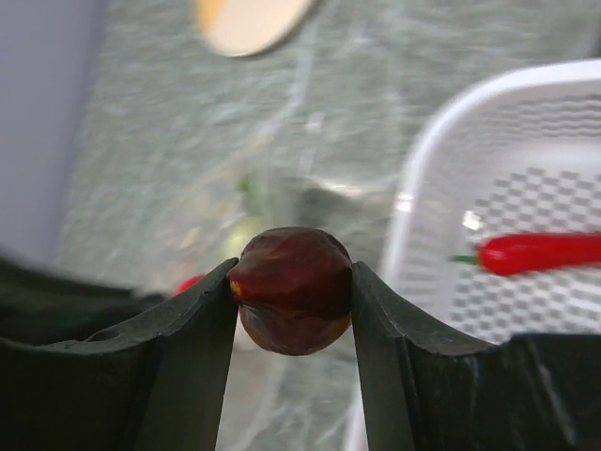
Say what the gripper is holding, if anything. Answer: The gripper is holding a shiny, dark red, rounded object that looks like a fruit or vegetable.
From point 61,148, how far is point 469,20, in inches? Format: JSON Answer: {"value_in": 27.8}
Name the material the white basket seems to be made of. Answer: White plastic
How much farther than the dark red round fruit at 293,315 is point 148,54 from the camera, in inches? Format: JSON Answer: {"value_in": 17.7}
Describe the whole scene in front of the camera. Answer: A black two-fingered gripper holds a dark red, rounded object over a grey patterned surface. To the right is a white basket with a perforated bottom and a red chili pepper inside it. Behind the gripped object is a blurry clear plastic bag or wrapping with some colourful items, and a pale rounded object is at the top.
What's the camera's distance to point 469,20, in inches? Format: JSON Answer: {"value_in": 12.6}
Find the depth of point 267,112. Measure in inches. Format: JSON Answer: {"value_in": 17.1}
